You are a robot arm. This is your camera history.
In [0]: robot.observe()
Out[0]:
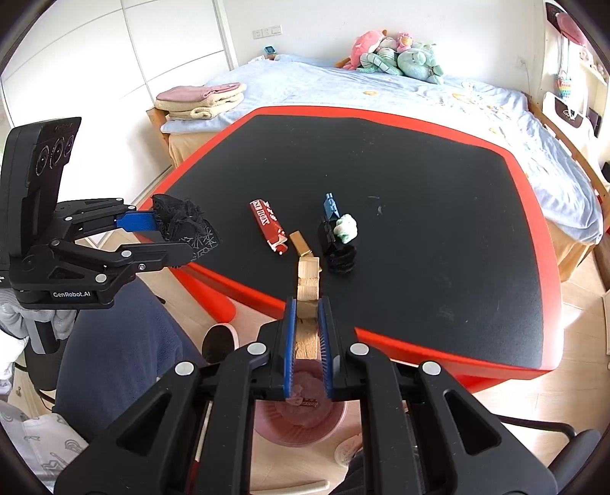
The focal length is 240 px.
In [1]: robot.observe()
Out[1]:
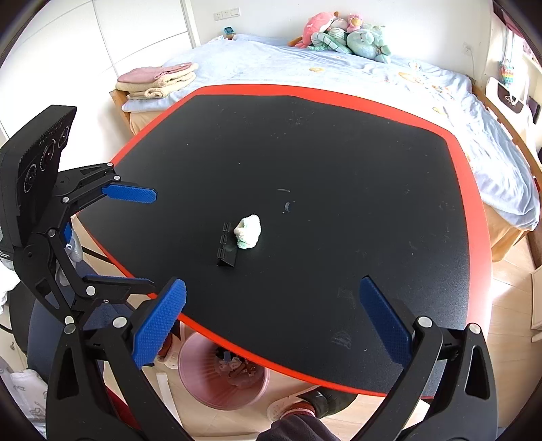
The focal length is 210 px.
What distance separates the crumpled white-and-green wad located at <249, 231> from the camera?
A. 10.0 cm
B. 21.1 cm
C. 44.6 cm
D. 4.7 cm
B

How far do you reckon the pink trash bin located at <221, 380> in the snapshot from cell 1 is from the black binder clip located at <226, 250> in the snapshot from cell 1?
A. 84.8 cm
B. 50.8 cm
B

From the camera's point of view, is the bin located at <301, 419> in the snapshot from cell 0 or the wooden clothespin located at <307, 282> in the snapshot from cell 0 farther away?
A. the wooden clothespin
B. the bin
B

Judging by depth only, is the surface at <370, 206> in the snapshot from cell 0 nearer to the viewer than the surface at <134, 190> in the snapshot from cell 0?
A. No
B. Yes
B

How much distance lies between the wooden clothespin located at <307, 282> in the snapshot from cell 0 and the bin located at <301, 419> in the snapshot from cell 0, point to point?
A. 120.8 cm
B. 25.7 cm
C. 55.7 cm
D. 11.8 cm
C

